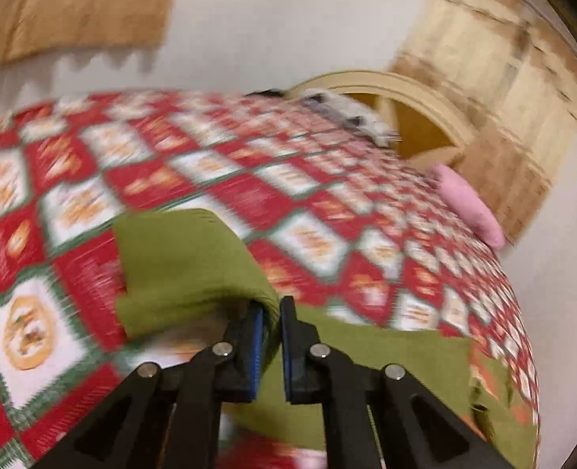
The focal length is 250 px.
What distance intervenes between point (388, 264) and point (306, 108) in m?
1.278

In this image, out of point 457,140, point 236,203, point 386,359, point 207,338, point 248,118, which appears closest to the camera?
point 207,338

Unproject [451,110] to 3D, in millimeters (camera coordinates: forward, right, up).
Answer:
(1207, 1101, 826)

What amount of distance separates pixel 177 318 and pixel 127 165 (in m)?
0.216

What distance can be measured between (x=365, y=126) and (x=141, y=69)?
1327mm

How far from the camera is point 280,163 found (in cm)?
41.2

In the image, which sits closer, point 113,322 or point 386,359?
point 113,322

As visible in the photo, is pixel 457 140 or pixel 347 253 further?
pixel 457 140

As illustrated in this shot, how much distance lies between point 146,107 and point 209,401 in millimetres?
536

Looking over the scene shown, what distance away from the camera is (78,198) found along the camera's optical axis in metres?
0.162

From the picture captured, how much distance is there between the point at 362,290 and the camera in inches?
10.05

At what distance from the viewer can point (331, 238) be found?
302 millimetres

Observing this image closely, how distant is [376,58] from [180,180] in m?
1.750

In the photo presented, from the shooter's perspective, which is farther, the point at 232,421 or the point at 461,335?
the point at 461,335

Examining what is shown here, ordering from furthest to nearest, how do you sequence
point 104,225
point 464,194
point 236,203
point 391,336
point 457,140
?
1. point 457,140
2. point 464,194
3. point 236,203
4. point 391,336
5. point 104,225

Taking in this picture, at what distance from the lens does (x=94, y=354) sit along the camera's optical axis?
0.093 metres

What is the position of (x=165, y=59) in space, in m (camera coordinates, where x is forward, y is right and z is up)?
(1.054, -0.715, 1.078)

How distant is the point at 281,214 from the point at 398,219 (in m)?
0.327

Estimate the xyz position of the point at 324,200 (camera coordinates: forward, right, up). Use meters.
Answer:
(0.372, 0.056, 0.052)

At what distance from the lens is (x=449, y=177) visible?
1.134 m

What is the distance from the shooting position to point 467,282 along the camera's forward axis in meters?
0.448

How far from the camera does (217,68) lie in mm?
1429

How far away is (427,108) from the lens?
50.34 inches
